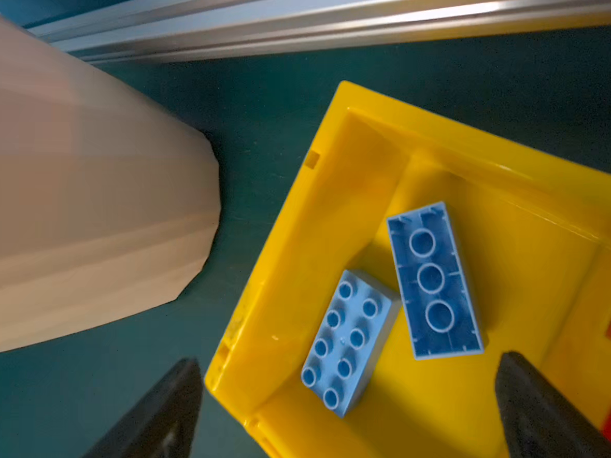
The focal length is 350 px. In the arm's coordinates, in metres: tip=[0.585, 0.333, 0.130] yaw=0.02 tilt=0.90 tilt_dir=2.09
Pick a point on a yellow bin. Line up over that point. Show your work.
Yellow bin: at (573, 240)
Where the gripper would land: (416, 342)
Error right in the picture ~ 0.067 m
Error up in the picture ~ 0.040 m
Picture right, in the arm's axes = (cos(yaw), sin(yaw)) = (cos(0.02), sin(0.02)) = (1.000, 0.020)
Picture up, in the arm's axes = (-sin(yaw), cos(yaw)) = (-0.020, 1.000)
Move = error right * picture right + error up * picture up = 0.067 * (1.000, 0.020) + 0.040 * (-0.020, 1.000) = (0.066, 0.041) m
Target = tip + move = (0.585, 0.333) + (0.066, 0.041) = (0.651, 0.374) m
Distance to move = sqrt(0.066**2 + 0.041**2) = 0.078 m
Already lined up (within 0.02 m)? 0.078 >= 0.02, so no
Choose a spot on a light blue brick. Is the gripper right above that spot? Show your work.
Light blue brick: at (363, 309)
Where the gripper would land: (416, 342)
Error right in the picture ~ -0.027 m
Error up in the picture ~ 0.013 m
Picture right, in the arm's axes = (cos(yaw), sin(yaw)) = (cos(0.02), sin(0.02)) = (1.000, 0.020)
Picture up, in the arm's axes = (-sin(yaw), cos(yaw)) = (-0.020, 1.000)
Move = error right * picture right + error up * picture up = -0.027 * (1.000, 0.020) + 0.013 * (-0.020, 1.000) = (-0.027, 0.012) m
Target = tip + move = (0.585, 0.333) + (-0.027, 0.012) = (0.558, 0.345) m
Distance to move = sqrt((-0.027)**2 + 0.012**2) = 0.030 m
Lined up (within 0.02 m)? 0.030 >= 0.02, so no
